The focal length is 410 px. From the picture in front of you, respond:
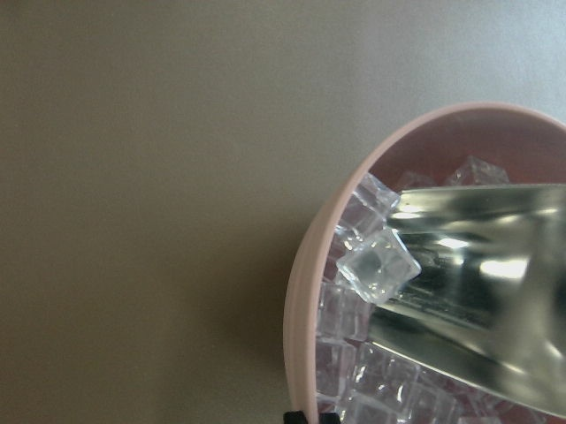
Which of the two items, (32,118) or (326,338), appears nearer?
(326,338)

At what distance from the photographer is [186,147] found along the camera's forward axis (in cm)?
22.3

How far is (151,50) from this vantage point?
0.714ft

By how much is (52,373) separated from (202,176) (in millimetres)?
124

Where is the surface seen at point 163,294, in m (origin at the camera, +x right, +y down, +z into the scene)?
(-0.066, 0.045, 0.219)

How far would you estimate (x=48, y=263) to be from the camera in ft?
0.660

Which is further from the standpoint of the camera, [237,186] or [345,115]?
[345,115]

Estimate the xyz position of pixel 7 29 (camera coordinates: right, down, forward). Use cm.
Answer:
(-13.5, -8.8, 19.6)

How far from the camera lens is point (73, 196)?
20.5 centimetres

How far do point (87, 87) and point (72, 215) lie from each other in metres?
0.065

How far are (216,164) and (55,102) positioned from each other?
0.084 metres

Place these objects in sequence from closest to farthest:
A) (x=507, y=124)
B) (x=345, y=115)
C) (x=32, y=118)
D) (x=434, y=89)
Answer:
(x=507, y=124), (x=32, y=118), (x=345, y=115), (x=434, y=89)

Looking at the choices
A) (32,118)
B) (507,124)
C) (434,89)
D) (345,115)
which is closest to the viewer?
(507,124)

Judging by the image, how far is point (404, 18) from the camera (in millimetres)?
268

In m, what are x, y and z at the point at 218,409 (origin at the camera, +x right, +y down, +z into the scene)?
(-0.038, 0.110, 0.227)

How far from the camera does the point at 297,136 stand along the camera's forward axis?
0.798 feet

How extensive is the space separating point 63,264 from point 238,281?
0.089 metres

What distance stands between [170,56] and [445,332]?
7.48 inches

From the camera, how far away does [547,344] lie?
0.140 metres

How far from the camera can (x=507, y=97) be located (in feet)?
0.967

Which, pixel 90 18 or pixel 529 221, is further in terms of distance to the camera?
pixel 90 18

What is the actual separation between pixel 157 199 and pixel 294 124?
8.9cm

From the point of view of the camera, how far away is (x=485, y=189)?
148 mm
